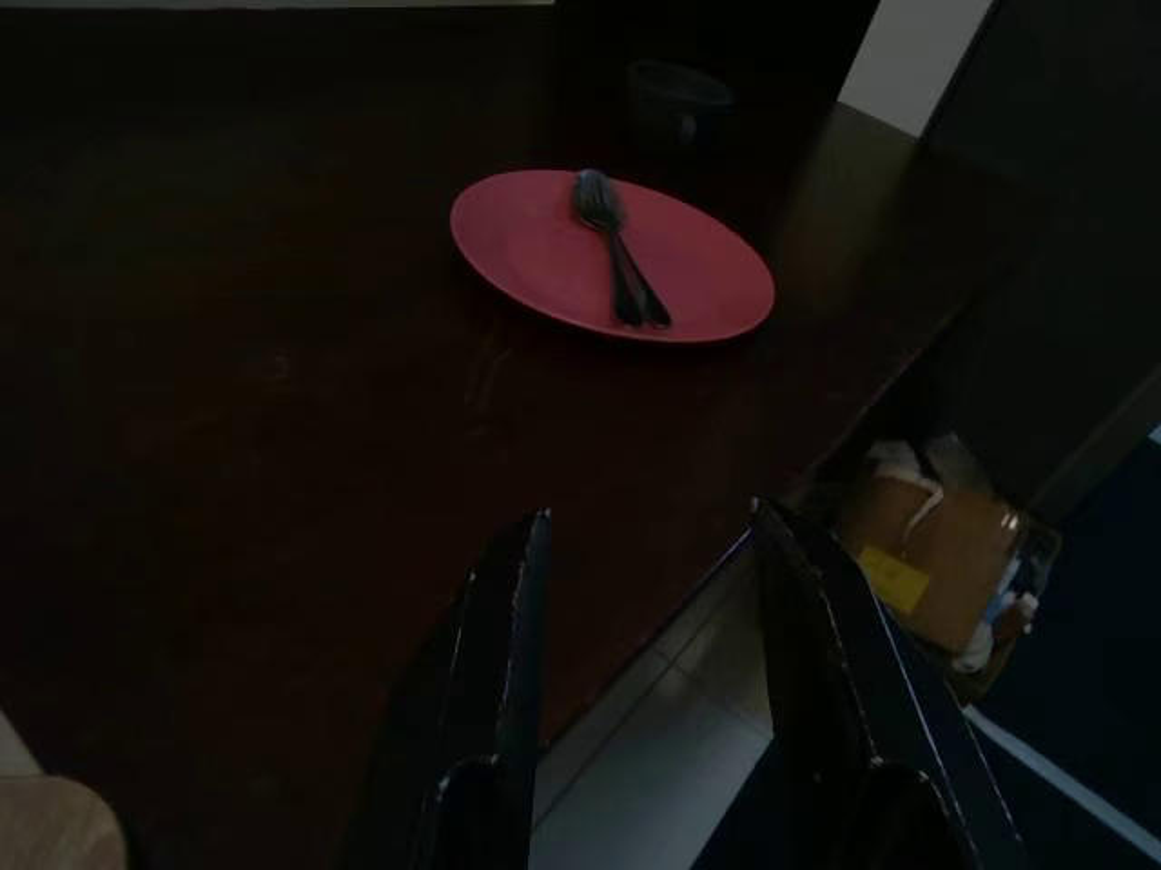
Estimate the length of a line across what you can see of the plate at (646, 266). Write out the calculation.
True size ≈ 21.0 cm
Edge pixels: (453, 211), (772, 302)
Apparent size = √((772 − 453)² + (302 − 211)²) = 332 px
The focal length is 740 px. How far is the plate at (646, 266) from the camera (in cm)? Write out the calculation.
Depth = focal length × true size / apparent size = 740 × 21.0 / 332 = 46.8 cm
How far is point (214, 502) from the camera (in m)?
0.29
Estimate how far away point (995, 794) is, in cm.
6.3
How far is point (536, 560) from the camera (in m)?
0.10
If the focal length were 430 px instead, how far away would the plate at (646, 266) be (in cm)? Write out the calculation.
Depth = focal length × true size / apparent size = 430 × 21.0 / 332 = 27.2 cm
